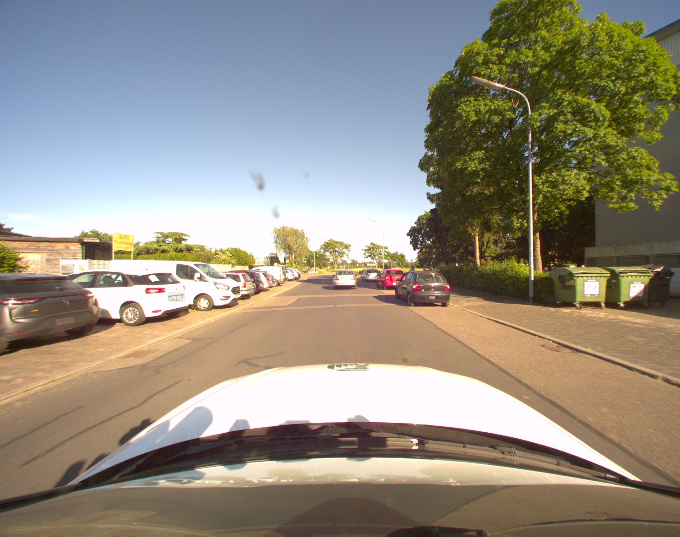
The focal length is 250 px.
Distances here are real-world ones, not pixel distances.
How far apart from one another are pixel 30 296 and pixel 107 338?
172cm

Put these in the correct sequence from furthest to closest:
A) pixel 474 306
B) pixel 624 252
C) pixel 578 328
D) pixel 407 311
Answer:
pixel 624 252 > pixel 474 306 > pixel 407 311 > pixel 578 328

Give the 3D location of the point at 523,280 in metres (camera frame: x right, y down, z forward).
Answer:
(7.58, 0.57, 10.78)

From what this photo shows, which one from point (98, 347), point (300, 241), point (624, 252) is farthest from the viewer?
point (300, 241)

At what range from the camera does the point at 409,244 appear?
5204 centimetres

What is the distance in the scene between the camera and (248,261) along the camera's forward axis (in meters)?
34.3

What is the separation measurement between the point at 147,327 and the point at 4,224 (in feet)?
260

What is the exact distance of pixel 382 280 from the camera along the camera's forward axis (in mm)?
18341

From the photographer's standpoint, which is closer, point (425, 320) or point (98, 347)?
point (98, 347)

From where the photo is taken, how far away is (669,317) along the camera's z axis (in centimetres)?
711

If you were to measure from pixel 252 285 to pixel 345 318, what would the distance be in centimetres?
792

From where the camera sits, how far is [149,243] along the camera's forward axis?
28.9 m

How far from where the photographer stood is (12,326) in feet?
15.4

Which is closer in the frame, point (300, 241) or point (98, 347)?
point (98, 347)

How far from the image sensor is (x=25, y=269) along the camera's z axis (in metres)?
9.38

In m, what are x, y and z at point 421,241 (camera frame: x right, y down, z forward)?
(16.07, -5.24, 53.19)

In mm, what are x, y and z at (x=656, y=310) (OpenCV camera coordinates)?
(10094, 1391, 8233)

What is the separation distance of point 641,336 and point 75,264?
65.3 ft

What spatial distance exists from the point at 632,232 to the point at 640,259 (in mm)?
9597

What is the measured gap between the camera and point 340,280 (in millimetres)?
17539

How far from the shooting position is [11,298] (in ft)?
15.8

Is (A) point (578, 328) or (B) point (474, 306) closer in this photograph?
(A) point (578, 328)

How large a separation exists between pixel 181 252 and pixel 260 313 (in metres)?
28.6
